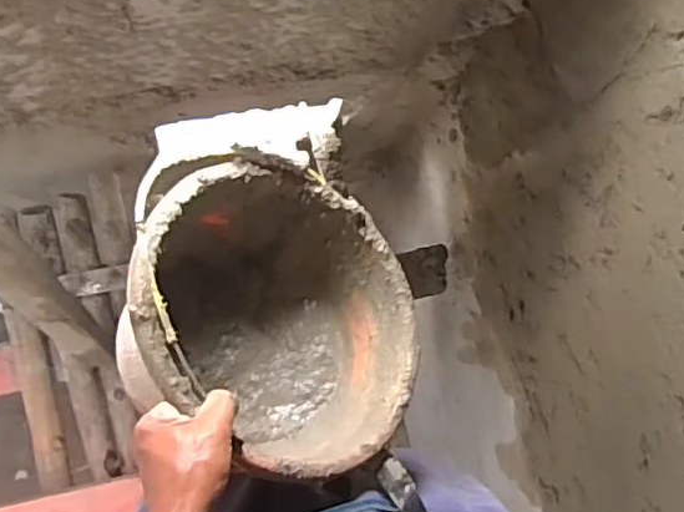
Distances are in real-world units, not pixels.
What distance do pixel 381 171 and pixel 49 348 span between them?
1.00 metres

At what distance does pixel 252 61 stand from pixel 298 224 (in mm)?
442

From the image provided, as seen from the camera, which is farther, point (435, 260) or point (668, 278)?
point (435, 260)

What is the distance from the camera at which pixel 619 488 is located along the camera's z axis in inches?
38.38

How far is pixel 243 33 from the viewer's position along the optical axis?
0.94m

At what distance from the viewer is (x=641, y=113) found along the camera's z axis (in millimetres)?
787

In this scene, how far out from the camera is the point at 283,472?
1.804ft

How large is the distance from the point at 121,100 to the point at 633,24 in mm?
710

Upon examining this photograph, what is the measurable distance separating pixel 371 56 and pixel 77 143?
0.52m

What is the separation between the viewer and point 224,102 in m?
1.16

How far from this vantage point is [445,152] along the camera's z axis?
140.3cm

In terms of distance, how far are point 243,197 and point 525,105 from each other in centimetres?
57.1

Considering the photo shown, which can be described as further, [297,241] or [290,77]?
[290,77]

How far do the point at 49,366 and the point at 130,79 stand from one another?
1.844 ft

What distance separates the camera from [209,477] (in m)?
0.48

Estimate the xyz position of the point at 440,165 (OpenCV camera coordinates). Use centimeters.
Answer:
(20.1, -18.5, 144.1)

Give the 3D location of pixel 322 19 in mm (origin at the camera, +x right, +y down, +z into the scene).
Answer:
(-27, -317, 956)

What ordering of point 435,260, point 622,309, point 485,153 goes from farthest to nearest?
point 435,260, point 485,153, point 622,309

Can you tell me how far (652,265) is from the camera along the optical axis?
82.1 centimetres

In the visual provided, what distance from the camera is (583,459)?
1.07m

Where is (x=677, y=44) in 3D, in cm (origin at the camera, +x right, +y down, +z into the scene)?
(33.6, -21.2, 71.4)

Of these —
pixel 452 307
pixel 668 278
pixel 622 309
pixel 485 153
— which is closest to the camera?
pixel 668 278

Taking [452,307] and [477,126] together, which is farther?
[452,307]
